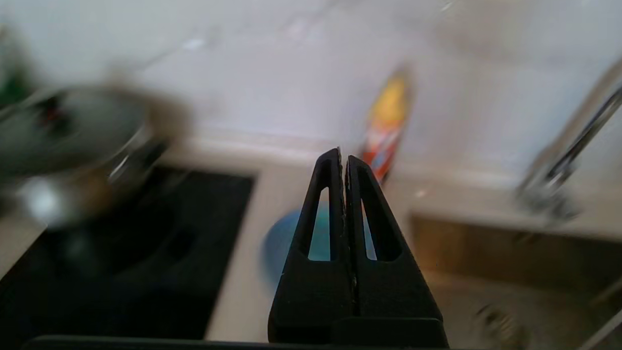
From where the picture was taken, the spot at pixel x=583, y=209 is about sixty-six centimetres away.
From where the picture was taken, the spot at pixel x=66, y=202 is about fifty centimetres away.
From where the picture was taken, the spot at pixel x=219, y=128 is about sixty-seven centimetres away.
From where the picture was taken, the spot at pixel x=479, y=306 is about seventy-three centimetres away.
